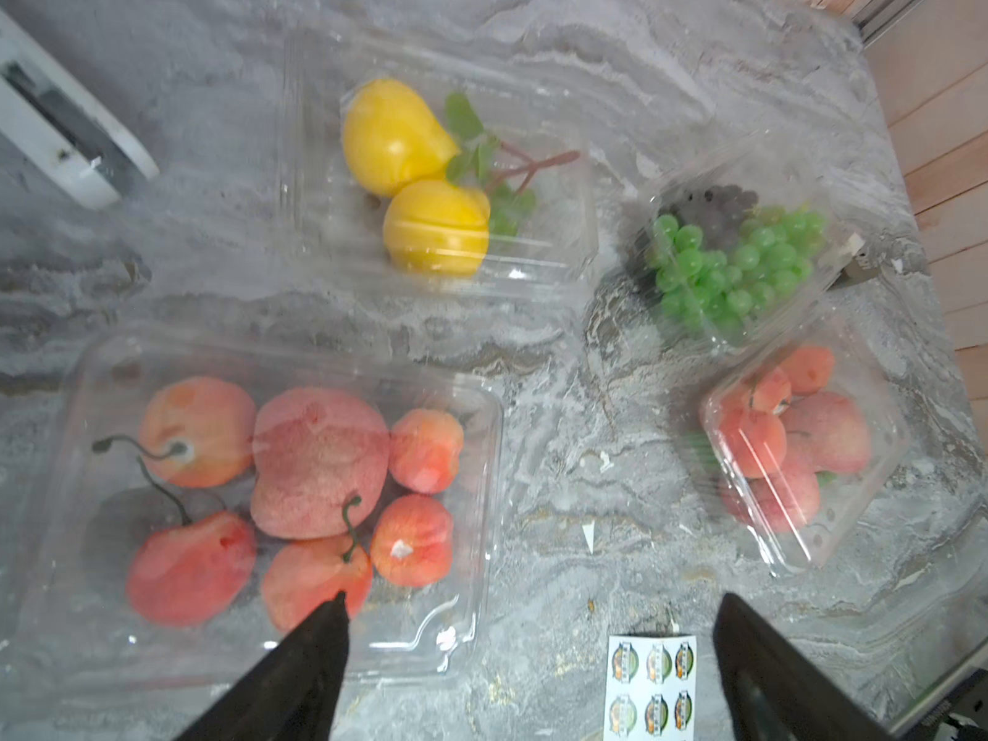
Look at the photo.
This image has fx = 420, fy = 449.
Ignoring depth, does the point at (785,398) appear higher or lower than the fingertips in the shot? Higher
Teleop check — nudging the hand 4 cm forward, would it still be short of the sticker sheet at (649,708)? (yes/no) Yes
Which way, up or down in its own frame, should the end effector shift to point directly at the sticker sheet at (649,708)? down
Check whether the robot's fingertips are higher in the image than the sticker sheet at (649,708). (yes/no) Yes
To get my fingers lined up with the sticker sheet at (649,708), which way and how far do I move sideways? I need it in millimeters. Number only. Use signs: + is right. 80
